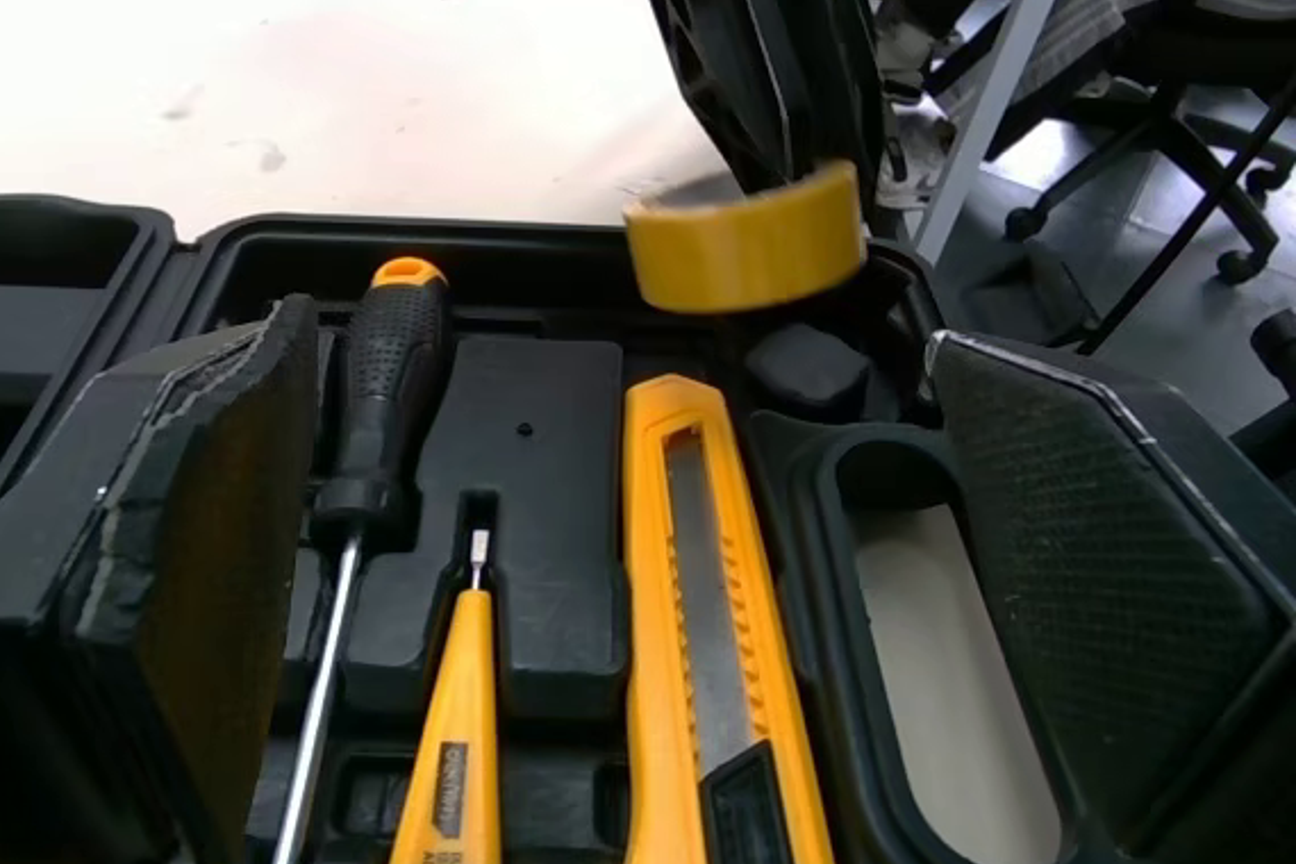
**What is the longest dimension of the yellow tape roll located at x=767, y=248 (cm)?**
around 4.8 centimetres

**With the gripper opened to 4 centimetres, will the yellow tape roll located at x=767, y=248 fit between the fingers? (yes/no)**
Yes

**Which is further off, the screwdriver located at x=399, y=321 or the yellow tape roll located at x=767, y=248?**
The screwdriver, by depth.

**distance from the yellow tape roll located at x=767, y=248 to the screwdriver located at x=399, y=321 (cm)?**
It's about 8.6 centimetres.

